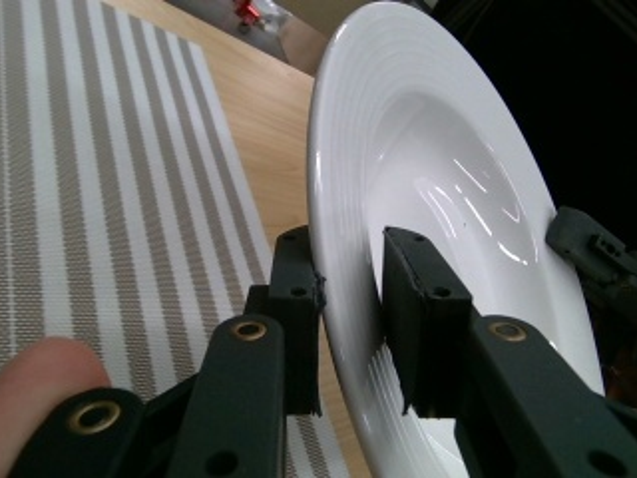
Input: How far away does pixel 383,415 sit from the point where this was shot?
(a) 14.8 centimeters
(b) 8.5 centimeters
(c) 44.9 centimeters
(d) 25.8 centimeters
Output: b
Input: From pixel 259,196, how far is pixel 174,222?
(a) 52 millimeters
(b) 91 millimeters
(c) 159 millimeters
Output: b
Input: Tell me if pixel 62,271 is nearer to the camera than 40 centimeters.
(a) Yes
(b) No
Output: a
